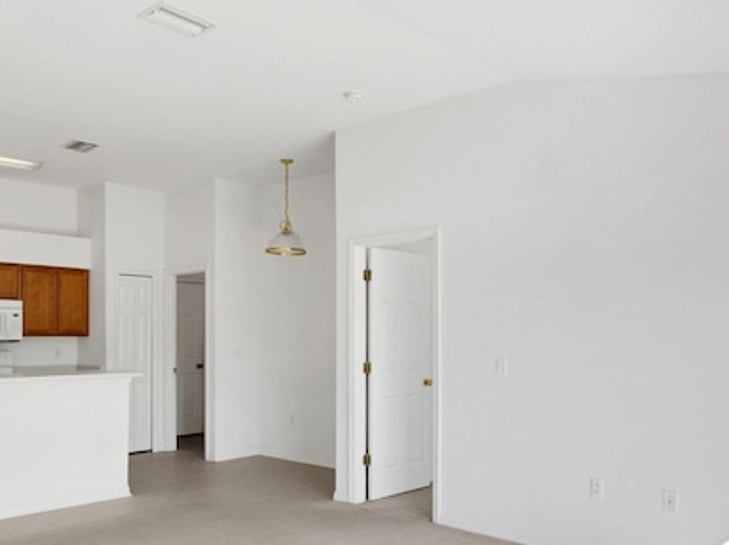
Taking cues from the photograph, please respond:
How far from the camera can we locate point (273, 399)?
750cm

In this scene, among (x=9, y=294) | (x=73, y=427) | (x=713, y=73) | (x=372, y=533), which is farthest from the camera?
(x=9, y=294)

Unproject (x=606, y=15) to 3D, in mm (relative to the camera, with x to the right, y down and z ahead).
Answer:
(1129, -1196, 3373)

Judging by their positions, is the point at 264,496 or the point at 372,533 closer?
the point at 372,533

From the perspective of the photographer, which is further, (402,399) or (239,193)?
(239,193)

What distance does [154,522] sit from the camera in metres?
4.79

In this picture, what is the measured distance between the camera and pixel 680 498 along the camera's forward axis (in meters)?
3.73

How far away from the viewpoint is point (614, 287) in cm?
406

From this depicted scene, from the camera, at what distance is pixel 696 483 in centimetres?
369

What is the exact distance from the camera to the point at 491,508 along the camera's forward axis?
4.50 meters

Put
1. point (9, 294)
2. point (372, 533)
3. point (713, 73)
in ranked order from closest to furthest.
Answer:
point (713, 73) < point (372, 533) < point (9, 294)

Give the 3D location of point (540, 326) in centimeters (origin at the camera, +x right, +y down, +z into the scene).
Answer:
(110, 34, 435)

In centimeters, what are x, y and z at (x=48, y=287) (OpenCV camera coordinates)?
(-336, 17, 737)

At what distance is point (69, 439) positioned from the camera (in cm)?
537

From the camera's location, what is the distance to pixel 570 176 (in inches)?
170

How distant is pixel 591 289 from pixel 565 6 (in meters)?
1.62

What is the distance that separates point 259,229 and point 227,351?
1.41 meters

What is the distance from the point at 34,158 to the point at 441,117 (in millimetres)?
3935

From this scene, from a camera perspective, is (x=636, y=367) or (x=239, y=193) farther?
(x=239, y=193)

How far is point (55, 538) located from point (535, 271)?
357cm

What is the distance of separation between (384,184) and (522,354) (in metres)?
1.72

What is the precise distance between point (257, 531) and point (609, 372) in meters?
2.51

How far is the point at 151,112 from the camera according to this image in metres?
5.18
